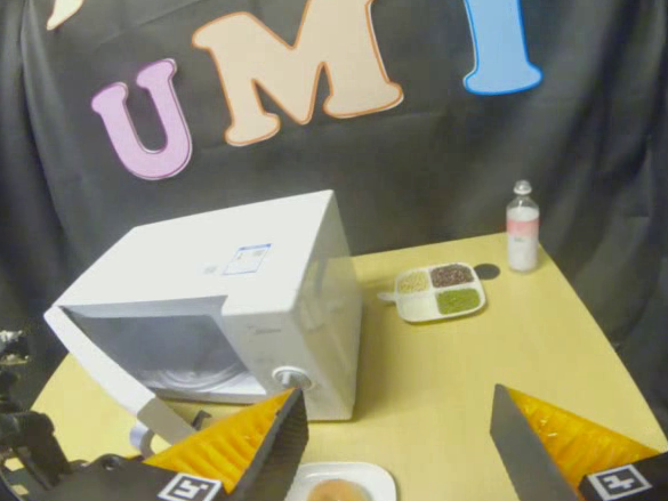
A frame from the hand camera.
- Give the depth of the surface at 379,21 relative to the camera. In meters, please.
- Close to 0.522 m.
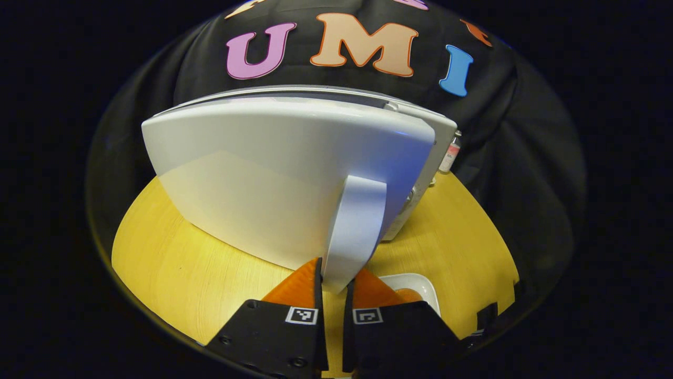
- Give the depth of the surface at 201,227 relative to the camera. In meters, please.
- Close to 0.216 m.
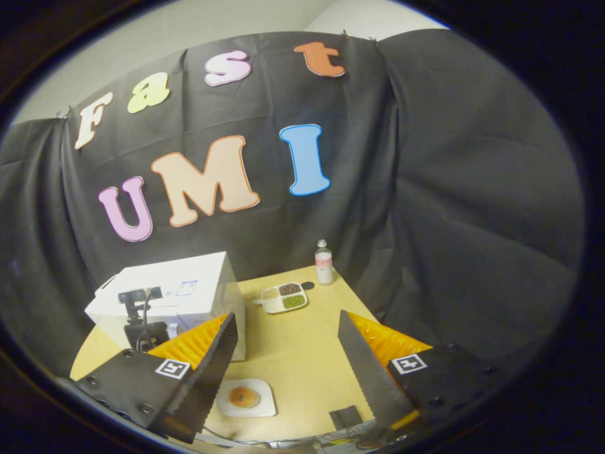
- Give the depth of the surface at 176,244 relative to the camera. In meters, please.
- Close to 0.682 m.
